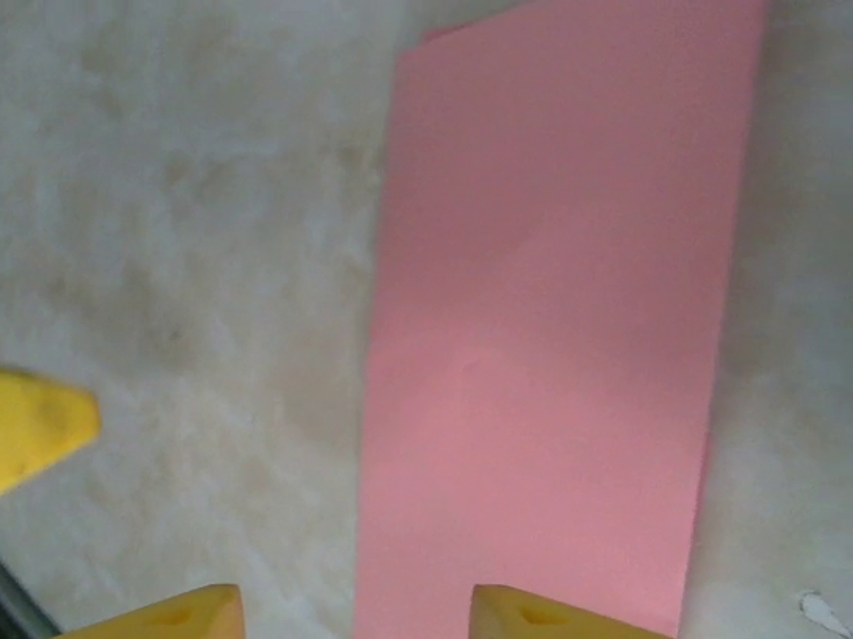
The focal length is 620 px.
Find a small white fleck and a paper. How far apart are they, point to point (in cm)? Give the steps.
Small white fleck: at (814, 606), depth ≈ 12.8 cm
Paper: at (567, 133), depth ≈ 15.3 cm
Gap across the image ≈ 11.7 cm
Depth gap = 15.3 - 12.8 = 2.5 cm
Distance = sqrt(gap across the image^2 + depth gap^2) = sqrt(11.7^2 + 2.5^2) = 12.0 cm
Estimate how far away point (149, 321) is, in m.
0.275
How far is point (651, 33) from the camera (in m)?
0.139
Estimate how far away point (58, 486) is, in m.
0.344
